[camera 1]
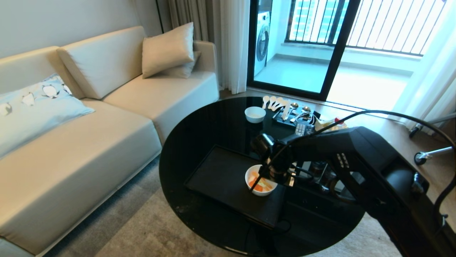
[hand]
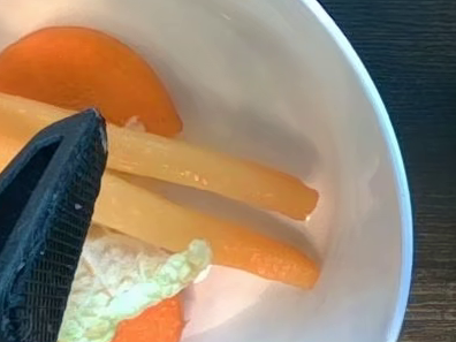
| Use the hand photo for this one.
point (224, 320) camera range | 17.2 centimetres |
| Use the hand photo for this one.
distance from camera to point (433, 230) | 16.2 centimetres |
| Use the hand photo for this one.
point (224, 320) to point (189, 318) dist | 0.9 centimetres |
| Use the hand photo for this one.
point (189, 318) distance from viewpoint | 17.5 centimetres |
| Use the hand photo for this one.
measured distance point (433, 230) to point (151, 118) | 6.7 centimetres |
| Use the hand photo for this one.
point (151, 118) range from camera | 16.4 centimetres |
